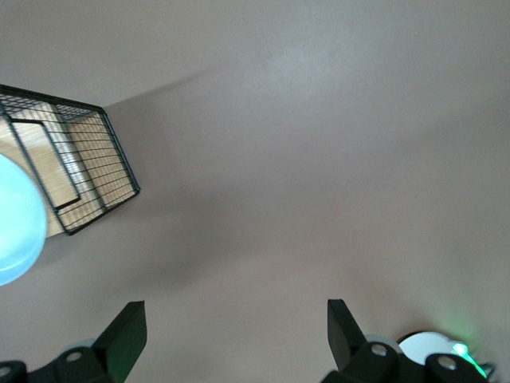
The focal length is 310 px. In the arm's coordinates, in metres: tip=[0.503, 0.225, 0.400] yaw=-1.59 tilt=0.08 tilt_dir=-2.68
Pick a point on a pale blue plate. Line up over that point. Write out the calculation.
Pale blue plate: pixel (21, 207)
Going straight down, the gripper lands at: (240, 184)
Error right in the image ≈ -0.271 m
Error up in the image ≈ 0.005 m, after correcting for the viewing angle (in raw pixels, the point is below the landing spot)
Image right, in the arm's axes = (cos(yaw), sin(yaw)) = (cos(-1.59), sin(-1.59)) = (-0.019, -1.000)
Image up, in the arm's axes = (-sin(yaw), cos(yaw)) = (1.000, -0.019)
Move = error right × image right + error up × image up = -0.271 × (-0.019, -1.000) + 0.005 × (1.000, -0.019) = (0.010, 0.271) m
Goal = tip + move = (0.503, 0.225) + (0.010, 0.271) = (0.513, 0.496) m
Length of the move = √(0.010² + 0.271²) = 0.271 m
Lined up to begin with (within 0.02 m)? 0.271 ≥ 0.02, so no
